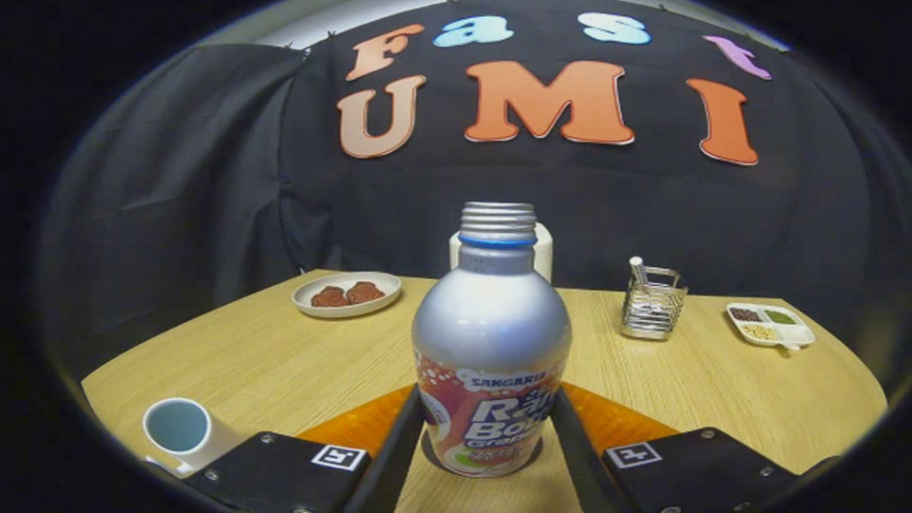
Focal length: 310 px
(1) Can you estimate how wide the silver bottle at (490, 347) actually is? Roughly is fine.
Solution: The silver bottle at (490, 347) measures 0.06 metres across.
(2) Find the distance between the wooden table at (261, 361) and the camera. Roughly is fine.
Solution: In camera coordinates, the wooden table at (261, 361) has a depth of 0.33 metres.
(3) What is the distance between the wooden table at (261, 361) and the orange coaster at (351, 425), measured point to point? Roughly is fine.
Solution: As the crow flies, the wooden table at (261, 361) to the orange coaster at (351, 425) is 0.35 metres.
